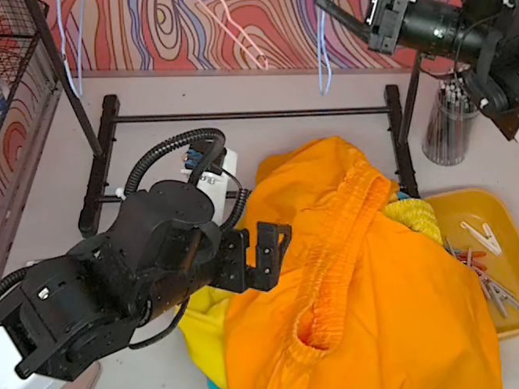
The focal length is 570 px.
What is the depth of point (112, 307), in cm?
44.8
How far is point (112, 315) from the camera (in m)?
0.439
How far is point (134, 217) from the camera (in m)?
0.452
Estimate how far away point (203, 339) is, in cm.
75.0
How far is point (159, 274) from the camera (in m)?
0.473
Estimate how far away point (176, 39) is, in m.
1.201
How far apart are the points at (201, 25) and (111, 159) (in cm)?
32.4
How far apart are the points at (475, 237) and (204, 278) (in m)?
0.581
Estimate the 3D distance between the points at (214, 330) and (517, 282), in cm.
49.0
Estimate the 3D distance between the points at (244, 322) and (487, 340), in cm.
34.7
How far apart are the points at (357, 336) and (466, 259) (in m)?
0.276
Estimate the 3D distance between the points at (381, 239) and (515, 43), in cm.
35.1
